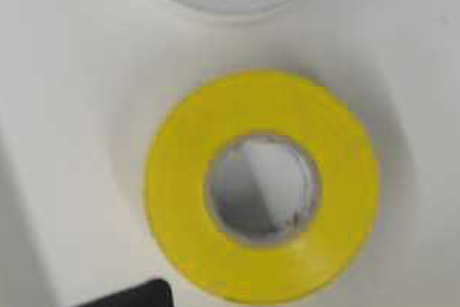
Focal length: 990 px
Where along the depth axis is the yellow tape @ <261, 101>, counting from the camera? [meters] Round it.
0.30 m
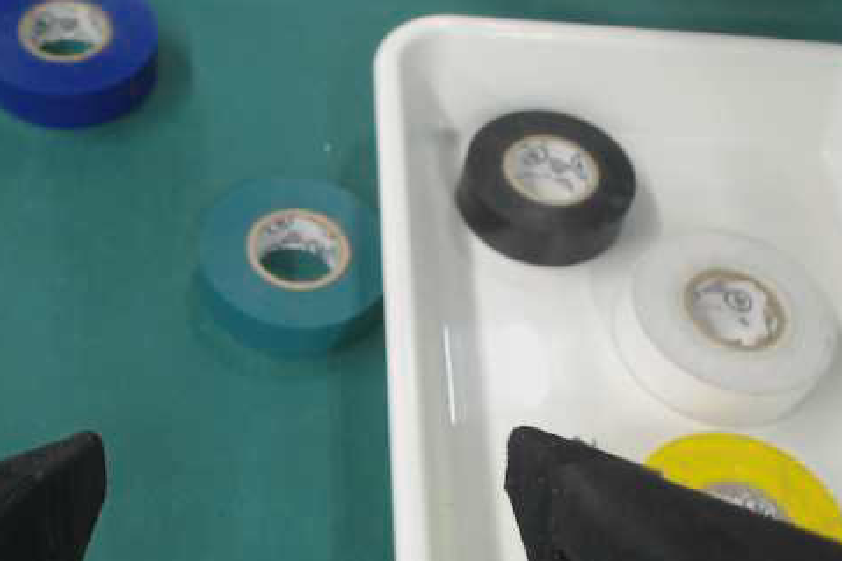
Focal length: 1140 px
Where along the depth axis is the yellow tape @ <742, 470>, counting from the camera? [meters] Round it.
0.37 m
